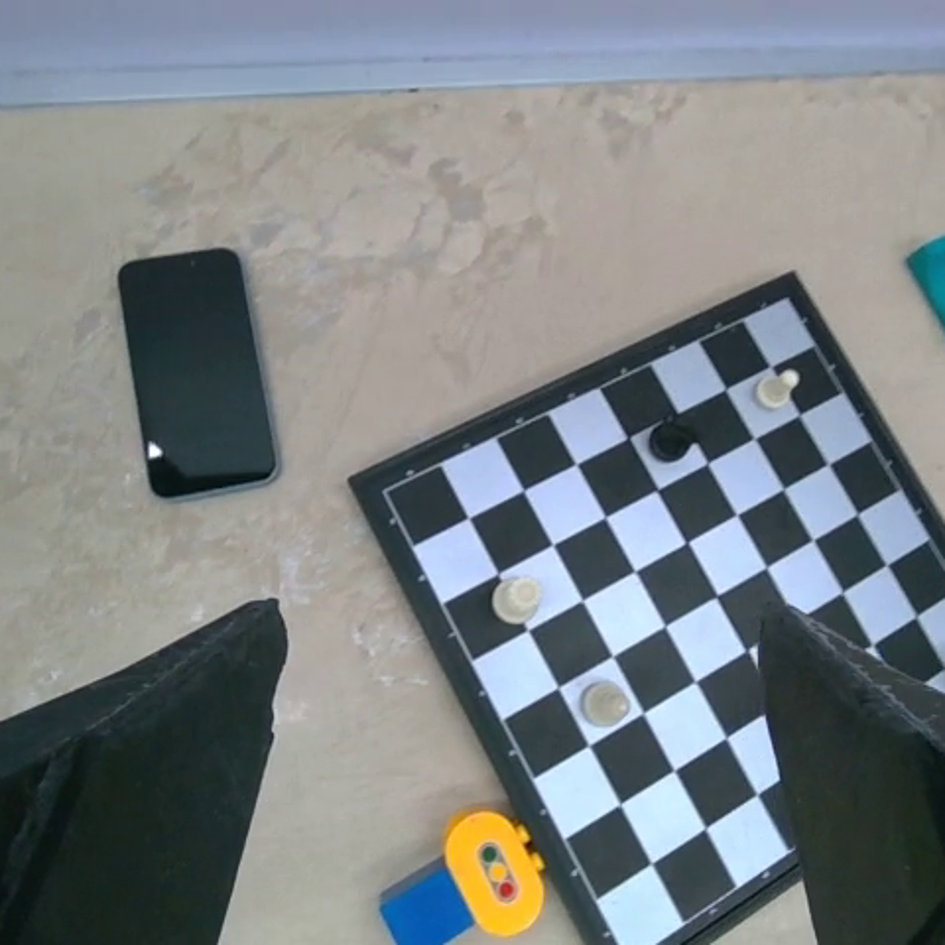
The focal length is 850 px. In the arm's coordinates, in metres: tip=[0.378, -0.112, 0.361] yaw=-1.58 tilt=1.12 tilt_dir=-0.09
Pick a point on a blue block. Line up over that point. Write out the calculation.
Blue block: pixel (422, 906)
Spot straight below the gripper: (449, 682)
Error right in the image ≈ -0.010 m
Error up in the image ≈ -0.110 m
Image right, in the arm's axes = (cos(yaw), sin(yaw)) = (cos(-1.58), sin(-1.58)) = (-0.009, -1.000)
Image up, in the arm's axes = (-sin(yaw), cos(yaw)) = (1.000, -0.009)
Move = error right × image right + error up × image up = -0.010 × (-0.009, -1.000) + (-0.110) × (1.000, -0.009) = (-0.110, 0.011) m
New position = tip + move = (0.378, -0.112) + (-0.110, 0.011) = (0.268, -0.101) m
Distance to move = √((-0.110)² + 0.011²) = 0.111 m
Lined up to begin with (within 0.02 m)? 0.111 ≥ 0.02, so no
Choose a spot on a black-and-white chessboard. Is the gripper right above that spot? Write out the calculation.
Black-and-white chessboard: pixel (666, 546)
Spot straight below the gripper: (449, 682)
Error right in the image ≈ 0.122 m
Error up in the image ≈ 0.079 m
Image right, in the arm's axes = (cos(yaw), sin(yaw)) = (cos(-1.58), sin(-1.58)) = (-0.009, -1.000)
Image up, in the arm's axes = (-sin(yaw), cos(yaw)) = (1.000, -0.009)
Move = error right × image right + error up × image up = 0.122 × (-0.009, -1.000) + 0.079 × (1.000, -0.009) = (0.078, -0.123) m
New position = tip + move = (0.378, -0.112) + (0.078, -0.123) = (0.456, -0.235) m
Distance to move = √(0.078² + (-0.123)²) = 0.146 m
Lined up (within 0.02 m)? 0.146 ≥ 0.02, so no
